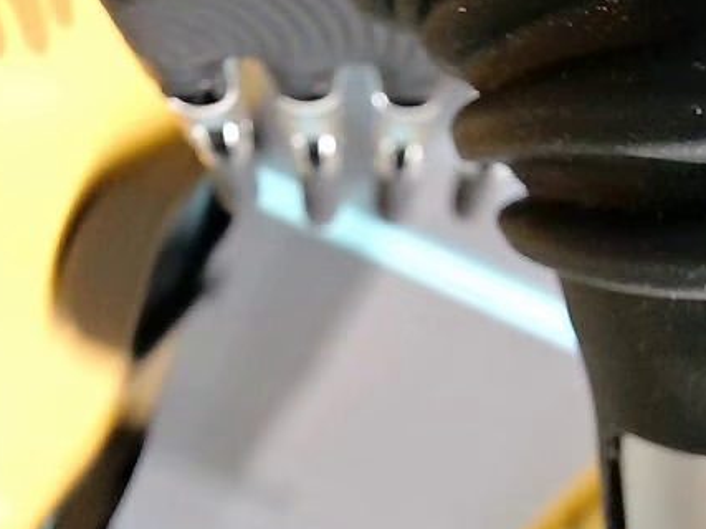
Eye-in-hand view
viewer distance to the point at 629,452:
8.9 cm
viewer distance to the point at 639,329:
7.2 cm
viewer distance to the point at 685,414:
7.4 cm
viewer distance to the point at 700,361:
6.9 cm
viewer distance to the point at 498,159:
7.7 cm
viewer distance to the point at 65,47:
17.3 cm
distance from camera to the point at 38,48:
16.1 cm
